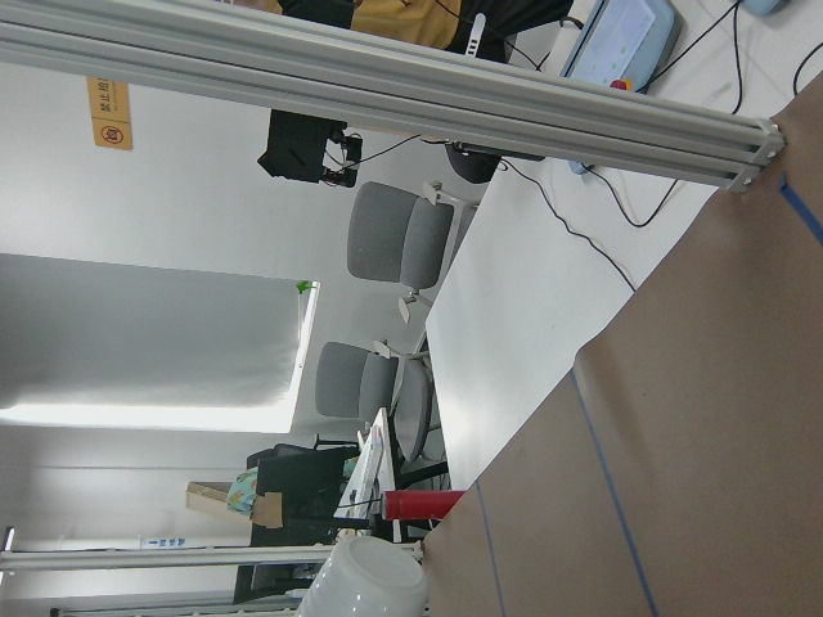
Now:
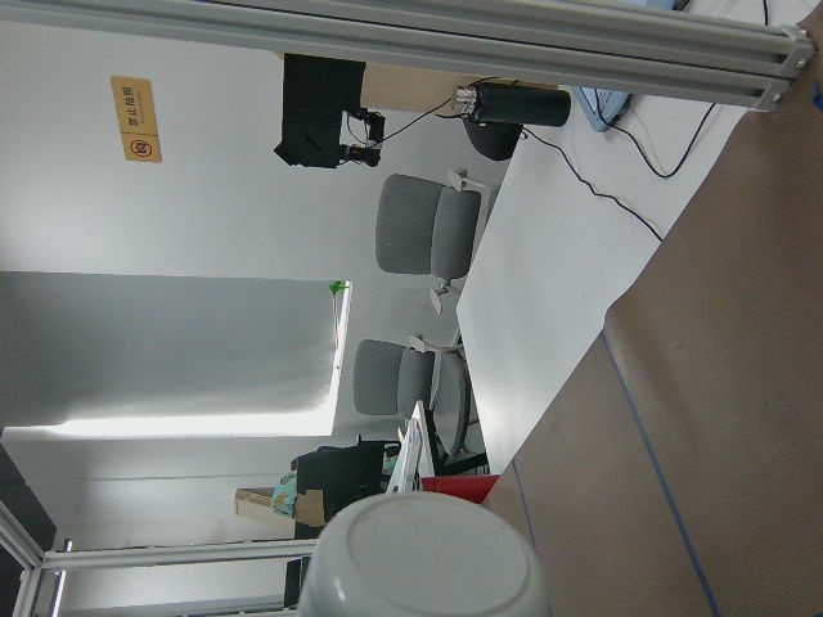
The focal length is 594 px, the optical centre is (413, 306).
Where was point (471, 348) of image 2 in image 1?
[438, 362]
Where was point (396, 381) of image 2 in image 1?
[359, 384]
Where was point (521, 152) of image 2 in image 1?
[500, 181]
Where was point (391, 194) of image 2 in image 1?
[365, 201]
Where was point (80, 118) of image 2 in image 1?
[50, 101]
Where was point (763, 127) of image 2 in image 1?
[733, 206]
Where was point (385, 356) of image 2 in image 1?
[349, 359]
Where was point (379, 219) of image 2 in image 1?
[353, 224]
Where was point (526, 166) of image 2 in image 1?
[504, 195]
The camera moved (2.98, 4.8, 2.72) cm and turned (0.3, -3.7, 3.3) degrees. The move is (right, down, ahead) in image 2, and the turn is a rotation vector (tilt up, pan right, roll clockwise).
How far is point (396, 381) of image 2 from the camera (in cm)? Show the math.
Match in image 1: (359, 384)
Lens distortion: small
Corrected for the turn = (359, 384) rotated by (-0.3, 3.7, -3.3) degrees = (402, 389)
Shift in y = 389 - 381 = 8 px, too small to triangulate
Depth by eye ≈ 320.1 cm
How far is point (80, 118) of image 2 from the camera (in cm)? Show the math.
Match in image 1: (50, 101)
Lens distortion: small
Corrected for the turn = (50, 101) rotated by (-0.3, 3.7, -3.3) degrees = (91, 131)
Shift in y = 131 - 118 = 13 px
Pixels from centre = 131 - 306 = -175 px
Depth = (focal length * move down - pixels from centre * move ahead) / shift = (594 * 4.8 - (-175) * 2.72) / 13 = (2851.2 - (-476)) / 13 = 3327.2 / 13 = 255.9 cm
